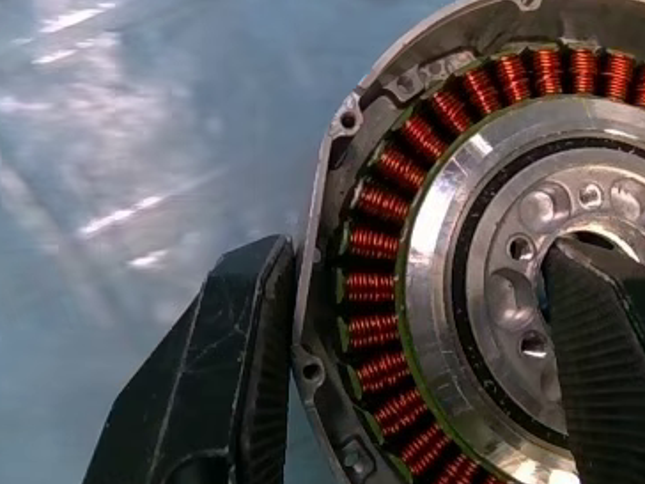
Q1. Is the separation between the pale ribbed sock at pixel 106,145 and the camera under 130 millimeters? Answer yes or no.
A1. I can't tell, because I don't see any pale ribbed sock.

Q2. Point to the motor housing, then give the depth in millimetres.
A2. 509,298, 99 millimeters

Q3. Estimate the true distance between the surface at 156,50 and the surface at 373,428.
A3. 78 millimeters

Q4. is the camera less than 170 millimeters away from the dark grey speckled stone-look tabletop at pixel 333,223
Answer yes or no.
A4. I can't answer that: there isn't a dark grey speckled stone-look tabletop in the photo.

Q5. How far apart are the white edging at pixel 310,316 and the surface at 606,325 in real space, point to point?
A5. I can't spot any white edging.

